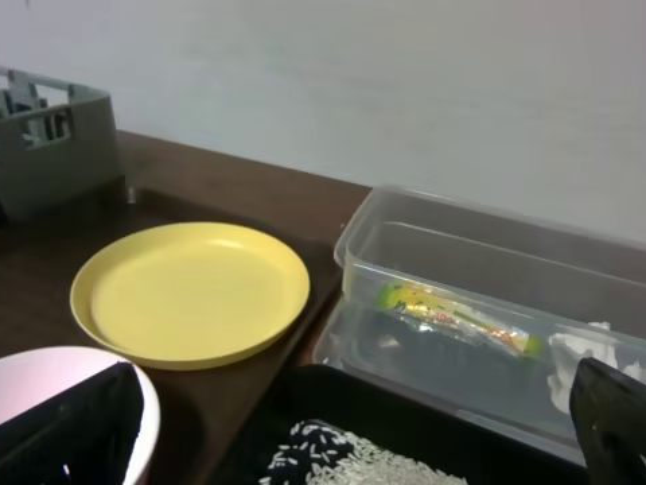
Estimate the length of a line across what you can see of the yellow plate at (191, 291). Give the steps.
Real size ≈ 18.1 cm
Opposite edges: (72, 303), (308, 289)
Apparent size = √((308 − 72)² + (303 − 289)²) = 236 px
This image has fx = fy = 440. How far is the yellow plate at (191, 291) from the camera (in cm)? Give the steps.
Distance = focal length × real size / apparent size = 440 × 18.1 / 236 = 33.7 cm
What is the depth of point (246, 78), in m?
0.61
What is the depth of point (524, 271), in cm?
37.1
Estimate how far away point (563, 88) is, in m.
0.51
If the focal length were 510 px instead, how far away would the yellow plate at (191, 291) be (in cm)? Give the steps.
Distance = focal length × real size / apparent size = 510 × 18.1 / 236 = 39.1 cm
